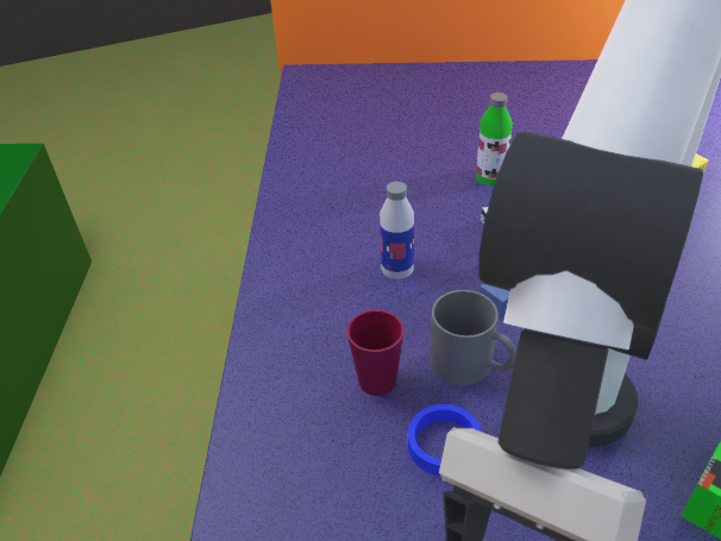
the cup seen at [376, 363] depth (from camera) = 920 millimetres.
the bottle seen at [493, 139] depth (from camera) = 1262 millimetres.
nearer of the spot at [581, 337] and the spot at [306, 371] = The spot at [581, 337].
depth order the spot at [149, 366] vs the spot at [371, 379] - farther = The spot at [149, 366].
